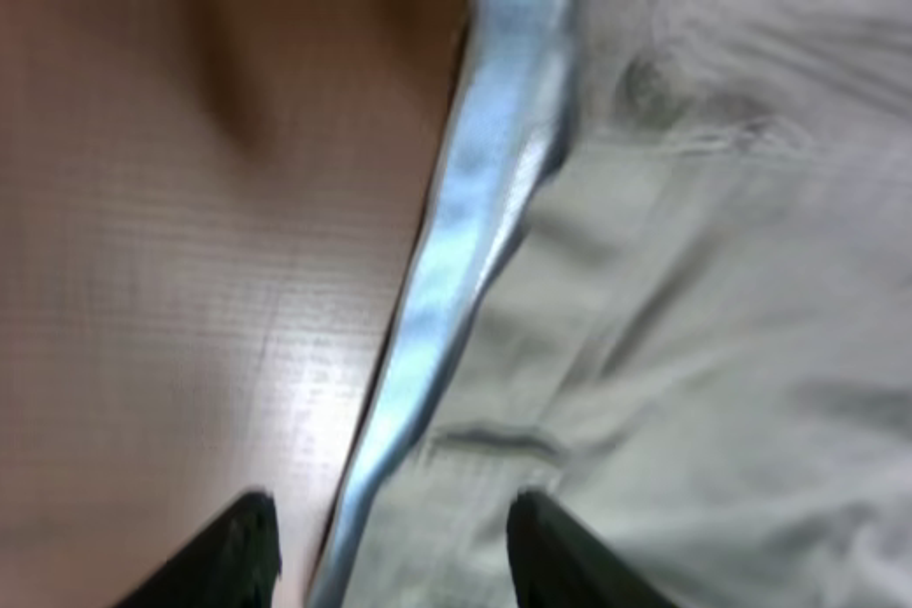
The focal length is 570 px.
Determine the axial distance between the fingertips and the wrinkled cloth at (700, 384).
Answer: 9.7cm
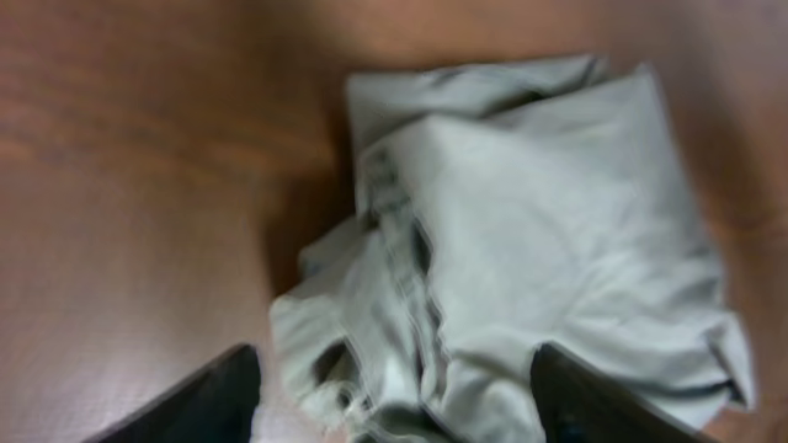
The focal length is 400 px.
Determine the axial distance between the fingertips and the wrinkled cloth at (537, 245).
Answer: 13.0cm
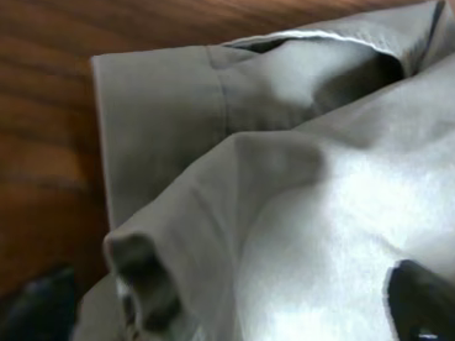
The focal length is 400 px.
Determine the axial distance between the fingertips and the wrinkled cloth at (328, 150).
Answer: 7.7cm
